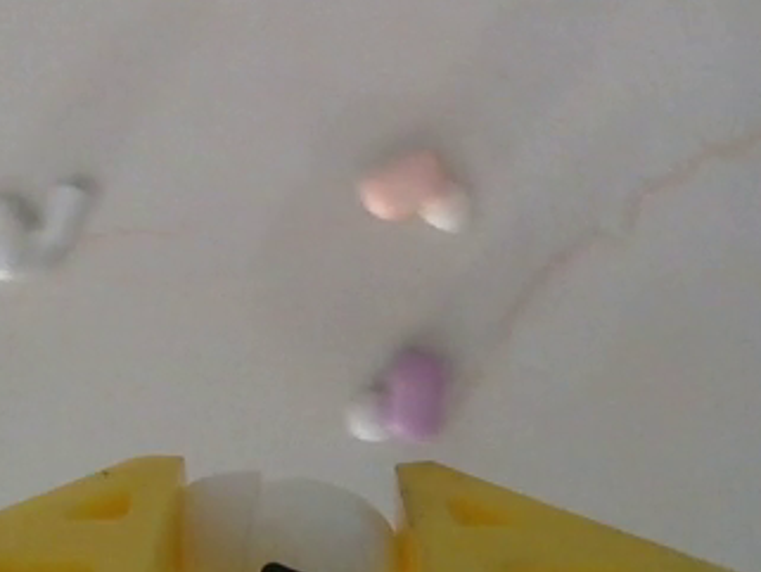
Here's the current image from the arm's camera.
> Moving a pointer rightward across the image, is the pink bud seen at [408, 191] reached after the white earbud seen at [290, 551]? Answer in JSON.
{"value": "yes"}
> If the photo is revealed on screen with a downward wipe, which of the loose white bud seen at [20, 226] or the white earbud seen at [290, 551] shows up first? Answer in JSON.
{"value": "the loose white bud"}
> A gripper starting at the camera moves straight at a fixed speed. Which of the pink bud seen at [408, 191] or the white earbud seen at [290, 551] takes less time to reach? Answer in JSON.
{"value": "the white earbud"}
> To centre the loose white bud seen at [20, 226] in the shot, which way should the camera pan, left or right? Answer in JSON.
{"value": "left"}
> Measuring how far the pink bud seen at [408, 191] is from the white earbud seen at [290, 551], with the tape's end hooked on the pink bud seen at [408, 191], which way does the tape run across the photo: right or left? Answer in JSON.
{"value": "left"}
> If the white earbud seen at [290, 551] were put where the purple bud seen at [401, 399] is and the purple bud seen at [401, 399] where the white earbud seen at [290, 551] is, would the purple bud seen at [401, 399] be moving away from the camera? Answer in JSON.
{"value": "no"}
